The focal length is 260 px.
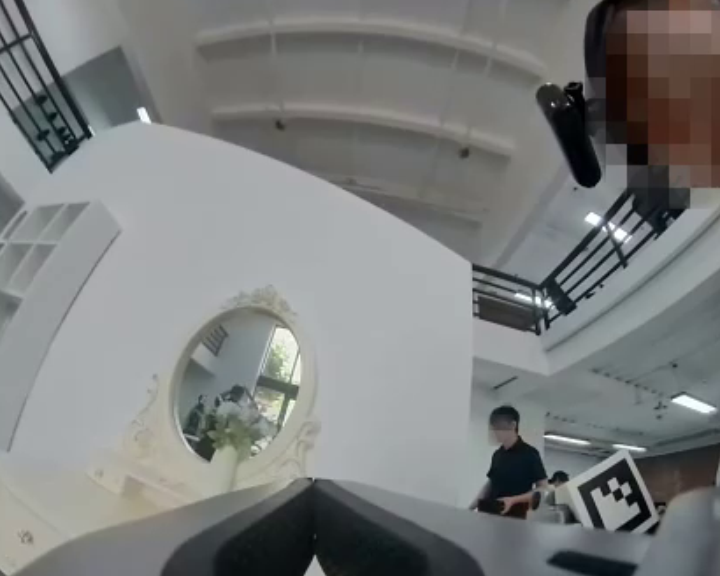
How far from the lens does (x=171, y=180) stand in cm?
157.9

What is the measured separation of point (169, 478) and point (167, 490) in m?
0.124

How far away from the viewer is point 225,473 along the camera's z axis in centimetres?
56.5

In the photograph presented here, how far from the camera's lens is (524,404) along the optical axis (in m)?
3.976

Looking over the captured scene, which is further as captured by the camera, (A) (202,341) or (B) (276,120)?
(B) (276,120)

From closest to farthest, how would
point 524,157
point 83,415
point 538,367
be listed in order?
point 83,415, point 538,367, point 524,157

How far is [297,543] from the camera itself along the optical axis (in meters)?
0.070

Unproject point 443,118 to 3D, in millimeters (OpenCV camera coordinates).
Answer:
(1516, -3019, 4579)

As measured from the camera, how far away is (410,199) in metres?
5.890

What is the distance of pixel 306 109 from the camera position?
185.59 inches

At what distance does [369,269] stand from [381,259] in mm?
91

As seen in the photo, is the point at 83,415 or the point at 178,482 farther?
the point at 83,415

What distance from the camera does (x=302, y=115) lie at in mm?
4756

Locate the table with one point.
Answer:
(41,510)

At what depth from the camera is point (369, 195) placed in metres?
5.958

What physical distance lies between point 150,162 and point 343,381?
230.9 cm

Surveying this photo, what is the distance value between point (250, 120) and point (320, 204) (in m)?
4.906

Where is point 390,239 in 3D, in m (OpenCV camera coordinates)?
(0.150, -0.236, 1.342)
